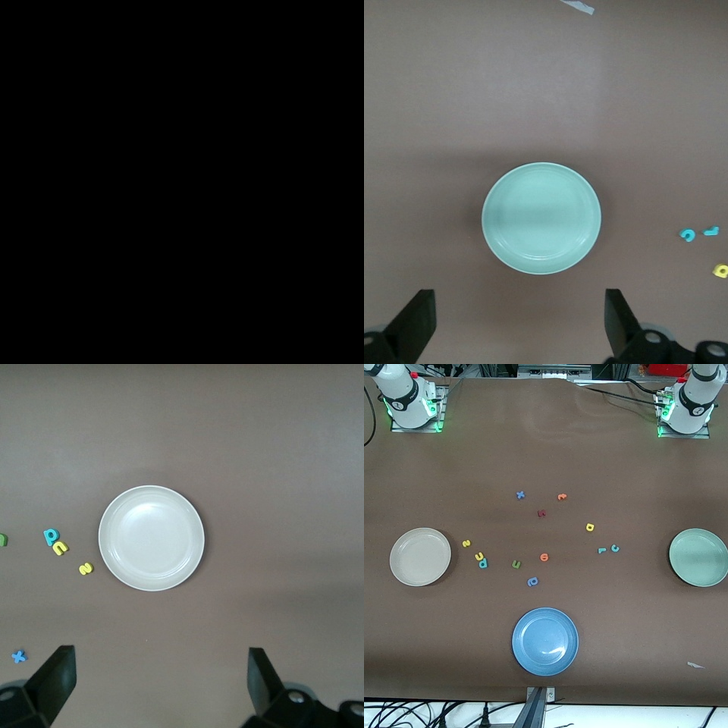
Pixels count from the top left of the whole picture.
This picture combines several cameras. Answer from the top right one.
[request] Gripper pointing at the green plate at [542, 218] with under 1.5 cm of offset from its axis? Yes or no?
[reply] no
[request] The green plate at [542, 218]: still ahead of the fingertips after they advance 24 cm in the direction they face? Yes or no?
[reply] yes
